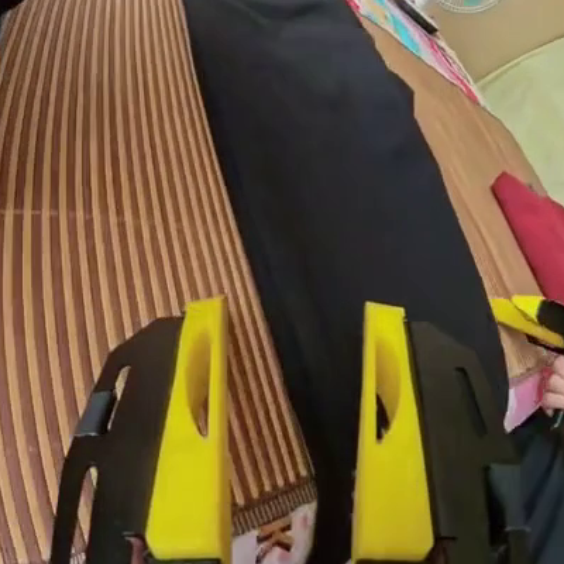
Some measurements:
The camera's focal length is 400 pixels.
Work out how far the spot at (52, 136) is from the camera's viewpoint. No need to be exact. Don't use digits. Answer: seven inches
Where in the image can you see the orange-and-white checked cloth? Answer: no orange-and-white checked cloth visible
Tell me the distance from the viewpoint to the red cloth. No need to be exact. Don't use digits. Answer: twenty-seven inches
